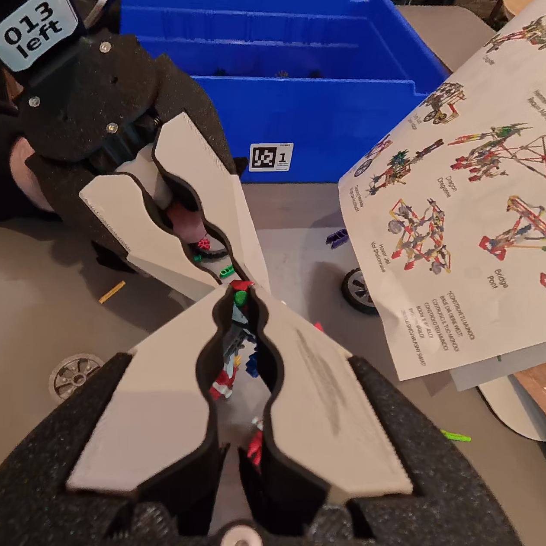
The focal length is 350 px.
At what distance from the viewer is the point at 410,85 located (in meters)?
0.318

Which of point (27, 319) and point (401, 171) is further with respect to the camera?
point (27, 319)

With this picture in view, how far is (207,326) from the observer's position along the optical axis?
105 mm

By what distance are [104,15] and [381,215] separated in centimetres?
41.1

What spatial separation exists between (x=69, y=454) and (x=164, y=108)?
0.542 feet

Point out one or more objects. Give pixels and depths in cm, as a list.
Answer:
- blue bin [301, 98]: 31.0 cm

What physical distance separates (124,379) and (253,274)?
0.285ft

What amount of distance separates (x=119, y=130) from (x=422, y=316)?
0.560ft

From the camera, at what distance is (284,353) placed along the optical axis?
0.095 meters

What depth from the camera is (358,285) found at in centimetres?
30.1

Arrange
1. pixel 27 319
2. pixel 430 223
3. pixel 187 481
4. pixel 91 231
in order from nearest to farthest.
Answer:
pixel 187 481, pixel 91 231, pixel 430 223, pixel 27 319

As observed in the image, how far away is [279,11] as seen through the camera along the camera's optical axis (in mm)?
448

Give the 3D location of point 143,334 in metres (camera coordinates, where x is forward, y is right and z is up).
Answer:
(0.249, -0.098, -0.048)

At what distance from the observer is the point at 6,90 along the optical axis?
0.425 m

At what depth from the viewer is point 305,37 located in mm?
469

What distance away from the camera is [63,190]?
0.169 m

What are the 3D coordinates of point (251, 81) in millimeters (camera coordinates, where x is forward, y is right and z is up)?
(291, -19, 141)
